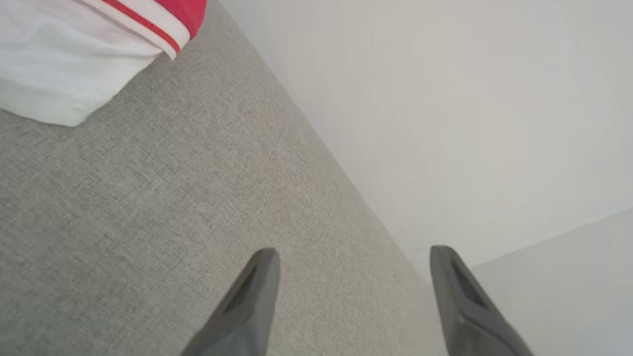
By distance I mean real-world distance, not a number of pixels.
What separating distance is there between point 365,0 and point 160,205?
17.48 inches

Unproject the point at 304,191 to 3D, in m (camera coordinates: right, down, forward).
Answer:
(-0.010, 0.011, 0.313)

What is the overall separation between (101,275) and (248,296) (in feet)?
0.33

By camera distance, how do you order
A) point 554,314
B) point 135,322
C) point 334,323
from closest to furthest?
point 135,322, point 334,323, point 554,314

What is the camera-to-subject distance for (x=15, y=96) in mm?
154

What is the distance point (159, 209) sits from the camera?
19.3cm

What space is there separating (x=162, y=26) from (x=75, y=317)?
138 millimetres

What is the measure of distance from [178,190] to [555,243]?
78.5cm

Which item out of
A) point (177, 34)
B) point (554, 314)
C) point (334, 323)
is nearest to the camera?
point (177, 34)

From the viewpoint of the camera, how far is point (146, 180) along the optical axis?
194mm

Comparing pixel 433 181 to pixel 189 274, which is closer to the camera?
pixel 189 274

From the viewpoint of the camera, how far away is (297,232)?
0.27m

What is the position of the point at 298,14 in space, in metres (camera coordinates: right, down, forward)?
(-0.024, -0.230, 0.551)

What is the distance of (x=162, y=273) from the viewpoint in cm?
17.8

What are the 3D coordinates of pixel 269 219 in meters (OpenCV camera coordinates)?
(-0.031, 0.027, 0.256)

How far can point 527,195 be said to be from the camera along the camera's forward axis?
650 millimetres

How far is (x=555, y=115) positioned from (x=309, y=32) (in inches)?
15.80

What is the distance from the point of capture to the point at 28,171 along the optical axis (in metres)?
0.15

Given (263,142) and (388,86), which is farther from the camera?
(388,86)

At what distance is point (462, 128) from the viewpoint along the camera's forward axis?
1.981ft

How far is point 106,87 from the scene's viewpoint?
179 millimetres

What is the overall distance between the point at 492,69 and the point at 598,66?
0.16 metres

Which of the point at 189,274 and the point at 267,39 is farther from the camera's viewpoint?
the point at 267,39
